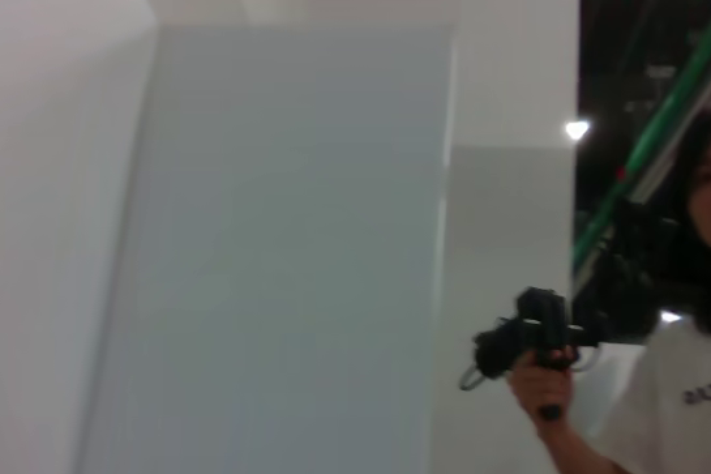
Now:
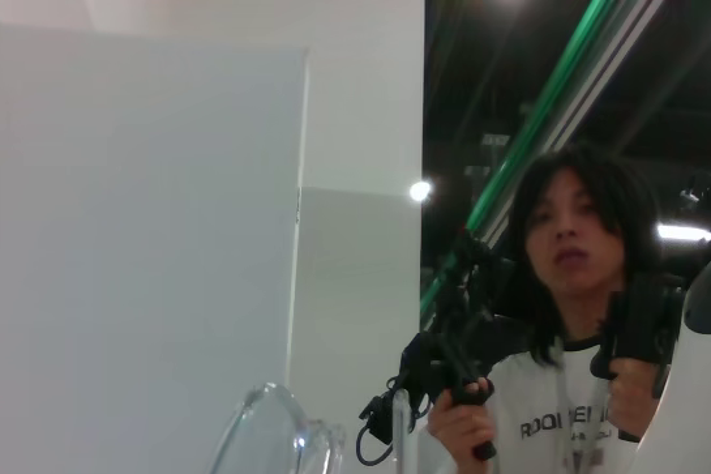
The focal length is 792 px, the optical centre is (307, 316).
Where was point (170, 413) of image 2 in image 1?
[325, 388]
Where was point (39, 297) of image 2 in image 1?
[205, 281]
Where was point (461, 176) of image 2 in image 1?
[621, 113]
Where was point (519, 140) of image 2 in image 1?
[686, 73]
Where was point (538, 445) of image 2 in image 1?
[699, 415]
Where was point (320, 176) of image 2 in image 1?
[466, 132]
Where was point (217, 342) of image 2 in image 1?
[367, 321]
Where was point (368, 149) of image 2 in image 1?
[517, 100]
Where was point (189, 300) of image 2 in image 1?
[340, 282]
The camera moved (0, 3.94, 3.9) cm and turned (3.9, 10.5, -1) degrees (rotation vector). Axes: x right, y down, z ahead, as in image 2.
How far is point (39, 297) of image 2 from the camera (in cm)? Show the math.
In image 1: (205, 281)
Lens distortion: small
Without the rotation = (205, 281) rotated by (-3.9, -10.5, 1) degrees = (52, 332)
Parallax in y = 332 - 297 = 35 px
Pixels from centre = 332 - 316 = 16 px
Depth = (focal length × move down - pixels from centre × move ahead) / parallax = (792 × 3.94 - 16 × 3.9) / 35 = (3120.48 - 62.4) / 35 = 3058.08 / 35 = 87.4 cm
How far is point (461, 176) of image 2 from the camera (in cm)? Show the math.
In image 1: (621, 113)
Lens distortion: small
Without the rotation = (621, 113) rotated by (-3.9, -10.5, 1) degrees = (462, 183)
Parallax in y = 183 - 176 = 7 px, too small to triangulate
Depth ≈ 490.7 cm
